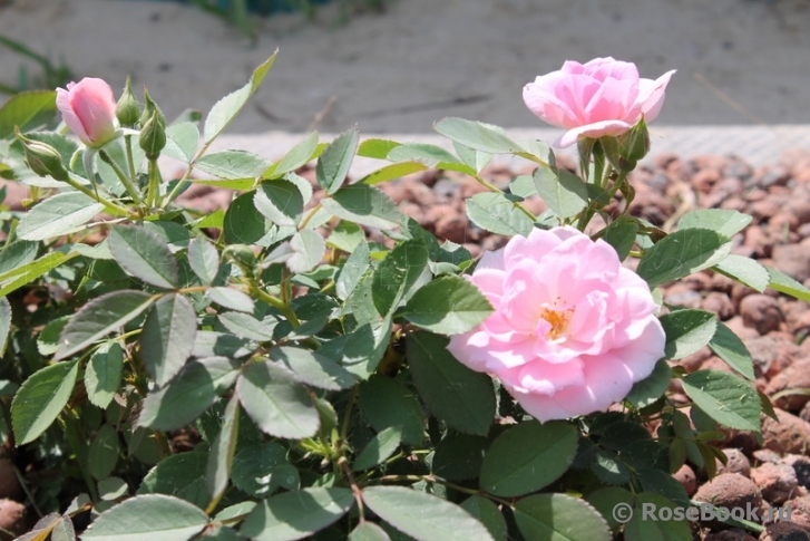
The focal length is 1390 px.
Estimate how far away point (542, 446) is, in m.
0.42
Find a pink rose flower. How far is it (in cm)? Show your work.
Position in the image: (562, 325)
Endpoints: (472, 276), (651, 372)
Apparent span = sqrt((651 - 472)**2 + (372 - 276)**2) = 203 px
True span ~ 6.1 cm
Depth = focal length * true span / apparent span = 1390 * 6.1 / 203 = 41.8 cm
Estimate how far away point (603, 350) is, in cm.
41.1
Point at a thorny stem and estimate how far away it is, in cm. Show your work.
Position in the image: (122, 177)
Endpoints: (101, 151), (142, 202)
Apparent span = sqrt((142 - 101)**2 + (202 - 151)**2) = 65 px
True span ~ 2.2 cm
Depth = focal length * true span / apparent span = 1390 * 2.2 / 65 = 47.0 cm
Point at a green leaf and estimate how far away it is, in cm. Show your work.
Position in the image: (223, 451)
Endpoints: (212, 500), (235, 396)
Apparent span = sqrt((235 - 212)**2 + (500 - 396)**2) = 107 px
True span ~ 3.0 cm
Depth = focal length * true span / apparent span = 1390 * 3.0 / 107 = 39.0 cm
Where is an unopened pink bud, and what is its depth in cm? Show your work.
Position in the image: (88, 110)
Endpoints: (75, 83), (105, 142)
Apparent span = sqrt((105 - 75)**2 + (142 - 83)**2) = 66 px
True span ~ 2.2 cm
Depth = focal length * true span / apparent span = 1390 * 2.2 / 66 = 46.3 cm
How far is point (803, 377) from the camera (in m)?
0.63
